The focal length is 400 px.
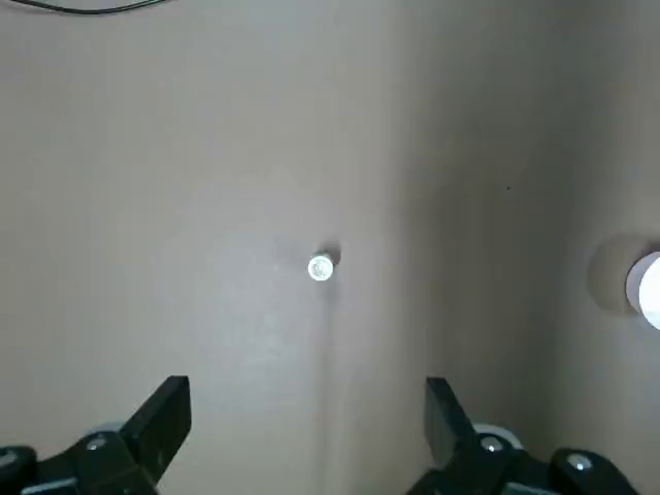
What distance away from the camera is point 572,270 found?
1.872 ft

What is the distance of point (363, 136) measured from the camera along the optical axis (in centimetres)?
56.1

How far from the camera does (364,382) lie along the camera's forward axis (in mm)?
604

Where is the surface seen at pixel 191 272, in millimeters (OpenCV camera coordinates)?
(-209, 29, 595)

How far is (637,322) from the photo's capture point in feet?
1.889

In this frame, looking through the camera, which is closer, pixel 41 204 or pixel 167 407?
pixel 167 407

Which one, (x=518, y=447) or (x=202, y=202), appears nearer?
(x=518, y=447)

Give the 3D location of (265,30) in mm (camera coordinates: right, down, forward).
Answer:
(-92, -308, 549)

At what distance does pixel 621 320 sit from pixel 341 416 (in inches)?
17.11

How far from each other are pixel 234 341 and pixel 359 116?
37.8 cm

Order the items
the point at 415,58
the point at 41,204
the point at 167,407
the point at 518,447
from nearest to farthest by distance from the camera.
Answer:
the point at 518,447 → the point at 167,407 → the point at 415,58 → the point at 41,204

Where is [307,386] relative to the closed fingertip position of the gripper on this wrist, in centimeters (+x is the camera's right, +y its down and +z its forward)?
(-2.8, 15.2, 45.2)

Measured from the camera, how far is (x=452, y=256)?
575mm

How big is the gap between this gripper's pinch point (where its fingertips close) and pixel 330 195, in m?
0.437

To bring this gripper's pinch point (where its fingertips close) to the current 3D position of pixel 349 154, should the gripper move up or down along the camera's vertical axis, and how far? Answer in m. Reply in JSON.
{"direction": "up", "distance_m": 0.190}

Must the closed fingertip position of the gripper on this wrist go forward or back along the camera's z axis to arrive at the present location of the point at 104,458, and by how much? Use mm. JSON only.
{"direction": "back", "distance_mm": 64}

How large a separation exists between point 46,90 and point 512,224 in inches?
27.33

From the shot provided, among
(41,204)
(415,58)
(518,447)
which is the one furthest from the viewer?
(41,204)

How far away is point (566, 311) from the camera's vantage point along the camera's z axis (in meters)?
0.578

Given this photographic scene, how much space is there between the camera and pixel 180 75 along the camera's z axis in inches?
22.10

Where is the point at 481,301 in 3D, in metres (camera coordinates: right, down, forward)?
(0.217, 0.071, 0.581)

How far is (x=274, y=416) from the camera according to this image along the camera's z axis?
2.023 feet

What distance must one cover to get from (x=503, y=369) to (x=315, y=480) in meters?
0.339

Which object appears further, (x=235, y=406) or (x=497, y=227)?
(x=235, y=406)

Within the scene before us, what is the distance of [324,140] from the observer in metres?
0.564

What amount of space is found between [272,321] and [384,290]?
6.76 inches

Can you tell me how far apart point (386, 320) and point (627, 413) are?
0.388 metres
